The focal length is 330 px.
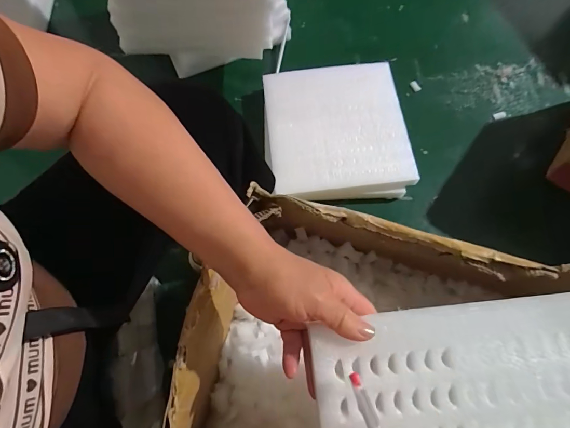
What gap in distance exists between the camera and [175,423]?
310mm

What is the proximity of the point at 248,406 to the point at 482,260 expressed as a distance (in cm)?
31.5

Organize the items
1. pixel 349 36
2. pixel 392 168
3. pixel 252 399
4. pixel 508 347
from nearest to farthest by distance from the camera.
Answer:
1. pixel 508 347
2. pixel 252 399
3. pixel 392 168
4. pixel 349 36

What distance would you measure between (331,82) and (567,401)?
762 millimetres

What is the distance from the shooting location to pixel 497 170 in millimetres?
921

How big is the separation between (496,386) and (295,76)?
778 millimetres

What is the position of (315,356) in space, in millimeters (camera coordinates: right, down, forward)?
(25, 118, 273)

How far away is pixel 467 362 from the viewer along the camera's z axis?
27.3 centimetres

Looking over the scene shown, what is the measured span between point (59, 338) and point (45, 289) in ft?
0.188

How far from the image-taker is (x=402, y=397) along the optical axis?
27.0cm

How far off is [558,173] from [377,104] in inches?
18.05

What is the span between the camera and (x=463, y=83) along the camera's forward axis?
90.7 centimetres

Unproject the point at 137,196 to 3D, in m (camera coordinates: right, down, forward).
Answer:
(-0.128, -0.015, 0.285)

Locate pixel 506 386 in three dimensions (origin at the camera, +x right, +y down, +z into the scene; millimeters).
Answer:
(182, 141, 270)

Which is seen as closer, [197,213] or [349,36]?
[197,213]

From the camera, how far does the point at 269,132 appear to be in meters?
0.812

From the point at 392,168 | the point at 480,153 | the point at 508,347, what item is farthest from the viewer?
the point at 480,153

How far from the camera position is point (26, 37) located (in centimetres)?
24.0

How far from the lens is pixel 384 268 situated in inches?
21.81

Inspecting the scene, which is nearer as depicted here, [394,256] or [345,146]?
[394,256]

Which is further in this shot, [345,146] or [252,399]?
[345,146]

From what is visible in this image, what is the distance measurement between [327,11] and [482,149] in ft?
2.077

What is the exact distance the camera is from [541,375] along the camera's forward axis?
0.888 feet
